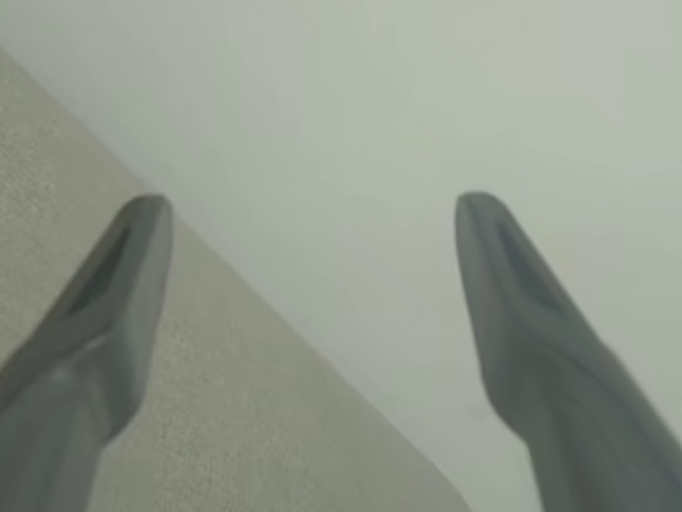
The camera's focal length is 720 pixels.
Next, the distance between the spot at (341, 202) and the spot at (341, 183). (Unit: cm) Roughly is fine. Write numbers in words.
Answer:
Two centimetres.
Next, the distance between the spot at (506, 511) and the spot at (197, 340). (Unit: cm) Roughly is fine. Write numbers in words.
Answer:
Eighty-three centimetres.
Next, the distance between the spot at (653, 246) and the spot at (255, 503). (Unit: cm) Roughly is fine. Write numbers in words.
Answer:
Sixty-one centimetres.
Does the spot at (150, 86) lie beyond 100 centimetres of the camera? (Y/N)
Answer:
N.
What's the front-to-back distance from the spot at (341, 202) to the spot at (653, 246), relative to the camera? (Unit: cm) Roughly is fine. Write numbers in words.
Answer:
Eleven centimetres.
